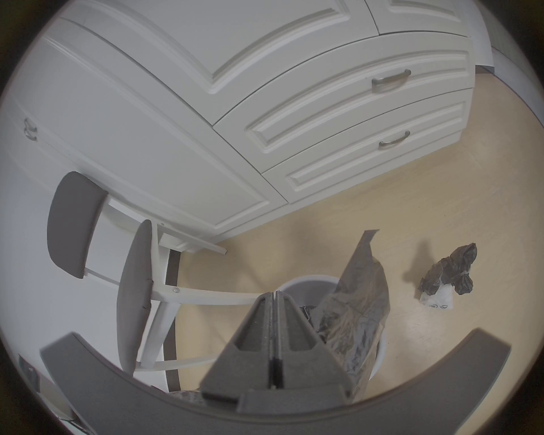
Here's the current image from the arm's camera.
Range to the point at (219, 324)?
~0.586 m
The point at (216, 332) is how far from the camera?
~0.572 m
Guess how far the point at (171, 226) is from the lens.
~0.594 m
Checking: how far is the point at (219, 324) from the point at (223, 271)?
~0.263 m
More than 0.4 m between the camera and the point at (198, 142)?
No
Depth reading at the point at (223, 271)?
~0.711 m
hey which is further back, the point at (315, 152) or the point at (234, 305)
The point at (234, 305)
